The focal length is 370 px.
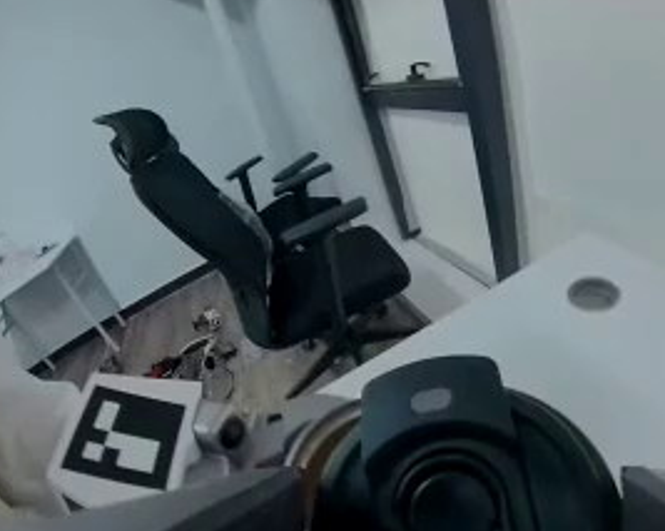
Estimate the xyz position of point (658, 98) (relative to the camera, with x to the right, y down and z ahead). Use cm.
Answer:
(63.6, -36.9, 54.7)

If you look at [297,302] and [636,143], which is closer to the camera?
[636,143]

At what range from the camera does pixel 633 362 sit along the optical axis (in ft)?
0.959

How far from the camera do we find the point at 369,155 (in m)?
2.051

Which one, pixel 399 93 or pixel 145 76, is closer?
pixel 399 93

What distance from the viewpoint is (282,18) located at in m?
1.697

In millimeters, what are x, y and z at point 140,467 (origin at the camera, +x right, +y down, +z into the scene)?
(-93, 89, 161)

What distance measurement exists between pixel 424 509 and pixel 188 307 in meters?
3.041

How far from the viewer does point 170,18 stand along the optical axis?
7.932ft

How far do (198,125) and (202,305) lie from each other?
1.283 m

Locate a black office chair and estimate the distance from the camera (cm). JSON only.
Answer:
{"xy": [252, 238], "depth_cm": 144.6}

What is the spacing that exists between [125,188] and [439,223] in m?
2.331

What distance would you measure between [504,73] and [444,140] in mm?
496

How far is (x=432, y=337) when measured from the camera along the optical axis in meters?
0.445

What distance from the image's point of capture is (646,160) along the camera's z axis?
63.7 centimetres

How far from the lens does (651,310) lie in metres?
0.329

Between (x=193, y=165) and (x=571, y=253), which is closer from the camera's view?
(x=571, y=253)

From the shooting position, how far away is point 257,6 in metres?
2.012
